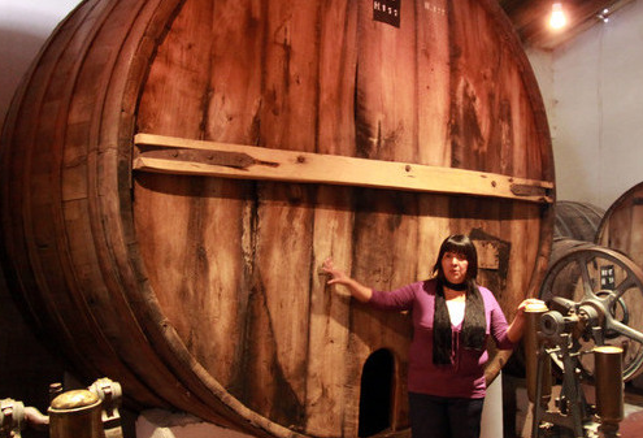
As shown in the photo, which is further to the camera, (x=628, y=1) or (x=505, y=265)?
(x=628, y=1)

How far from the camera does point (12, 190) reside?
2350 mm

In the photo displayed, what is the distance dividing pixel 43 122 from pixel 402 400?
163cm

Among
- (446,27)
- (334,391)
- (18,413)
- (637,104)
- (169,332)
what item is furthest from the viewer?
(637,104)

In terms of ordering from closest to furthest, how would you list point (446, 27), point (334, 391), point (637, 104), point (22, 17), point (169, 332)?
point (169, 332) → point (334, 391) → point (446, 27) → point (22, 17) → point (637, 104)

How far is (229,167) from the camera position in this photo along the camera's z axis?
1.98m

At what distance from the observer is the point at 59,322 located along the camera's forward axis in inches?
89.0

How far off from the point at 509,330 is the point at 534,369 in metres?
0.35

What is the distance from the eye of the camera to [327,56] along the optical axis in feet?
7.47

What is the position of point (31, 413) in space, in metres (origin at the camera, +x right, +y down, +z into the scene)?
(-0.58, 0.39, 1.32)

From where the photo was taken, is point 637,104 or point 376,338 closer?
point 376,338

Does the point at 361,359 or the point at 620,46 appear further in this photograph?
the point at 620,46

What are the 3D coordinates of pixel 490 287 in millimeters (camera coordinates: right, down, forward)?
(731, 298, 2697)

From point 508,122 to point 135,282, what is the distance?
5.91 feet

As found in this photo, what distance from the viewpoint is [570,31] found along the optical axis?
6708mm

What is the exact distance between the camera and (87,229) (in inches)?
74.0

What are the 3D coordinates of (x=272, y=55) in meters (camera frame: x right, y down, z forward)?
(-0.16, -0.54, 2.14)

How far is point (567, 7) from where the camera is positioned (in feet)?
20.3

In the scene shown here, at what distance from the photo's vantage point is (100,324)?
1.98 m

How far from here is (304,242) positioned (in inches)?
85.5

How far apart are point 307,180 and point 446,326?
30.5 inches

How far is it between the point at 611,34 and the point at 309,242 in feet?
18.3

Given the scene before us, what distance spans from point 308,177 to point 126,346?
77cm
